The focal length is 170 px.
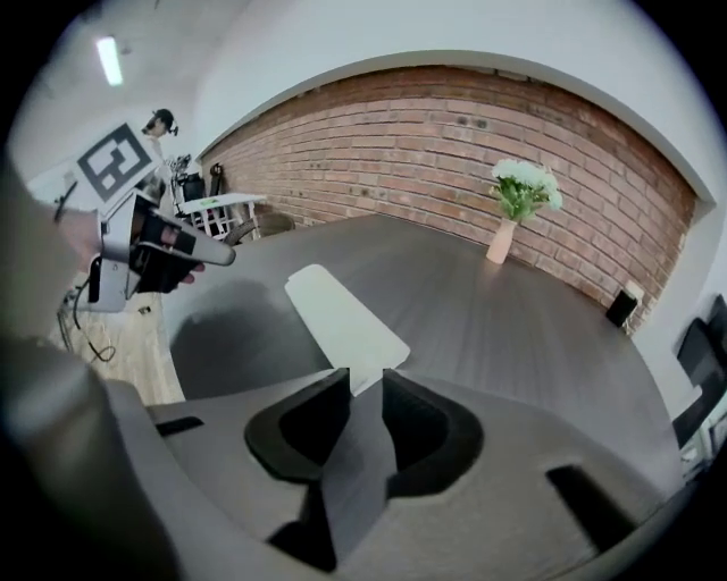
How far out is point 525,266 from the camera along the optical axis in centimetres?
47.2

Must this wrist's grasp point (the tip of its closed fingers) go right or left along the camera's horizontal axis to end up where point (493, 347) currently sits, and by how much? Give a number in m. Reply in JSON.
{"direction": "right", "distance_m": 0.166}

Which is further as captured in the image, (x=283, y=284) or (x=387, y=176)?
(x=387, y=176)

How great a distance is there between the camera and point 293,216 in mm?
1138

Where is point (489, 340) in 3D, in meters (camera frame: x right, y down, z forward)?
(0.158, 0.071, 0.186)

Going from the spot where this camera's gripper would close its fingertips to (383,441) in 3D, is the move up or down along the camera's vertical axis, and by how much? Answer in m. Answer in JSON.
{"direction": "down", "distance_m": 0.058}

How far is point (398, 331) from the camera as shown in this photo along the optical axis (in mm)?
187

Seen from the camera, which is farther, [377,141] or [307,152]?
[307,152]

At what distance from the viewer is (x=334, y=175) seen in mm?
818

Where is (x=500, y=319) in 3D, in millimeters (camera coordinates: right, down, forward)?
(210, 53, 224)

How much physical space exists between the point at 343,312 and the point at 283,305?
0.09m

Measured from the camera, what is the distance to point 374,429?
10.4 cm

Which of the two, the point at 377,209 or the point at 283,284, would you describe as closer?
the point at 283,284

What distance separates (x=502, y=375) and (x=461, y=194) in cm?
63.5

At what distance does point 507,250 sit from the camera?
41.3cm

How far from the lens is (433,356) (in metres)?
0.16

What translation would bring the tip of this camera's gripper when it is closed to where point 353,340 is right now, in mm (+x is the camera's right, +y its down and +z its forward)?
(-3, -5, 35)

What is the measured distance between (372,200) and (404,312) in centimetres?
70.5

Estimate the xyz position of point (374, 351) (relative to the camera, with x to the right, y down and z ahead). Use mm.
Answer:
(8, 56, 141)

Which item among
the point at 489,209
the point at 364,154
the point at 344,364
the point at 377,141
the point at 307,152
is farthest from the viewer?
the point at 307,152

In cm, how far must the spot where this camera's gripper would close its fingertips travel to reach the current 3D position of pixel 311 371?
5.4

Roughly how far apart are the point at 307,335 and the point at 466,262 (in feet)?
1.32

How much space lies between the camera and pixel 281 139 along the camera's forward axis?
0.91m

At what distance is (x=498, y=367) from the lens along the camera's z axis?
0.506 ft

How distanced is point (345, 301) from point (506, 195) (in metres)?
0.48

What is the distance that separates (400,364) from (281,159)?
1.42 m

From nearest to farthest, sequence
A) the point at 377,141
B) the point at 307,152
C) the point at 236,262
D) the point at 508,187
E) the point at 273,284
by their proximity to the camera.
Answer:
1. the point at 273,284
2. the point at 236,262
3. the point at 508,187
4. the point at 377,141
5. the point at 307,152
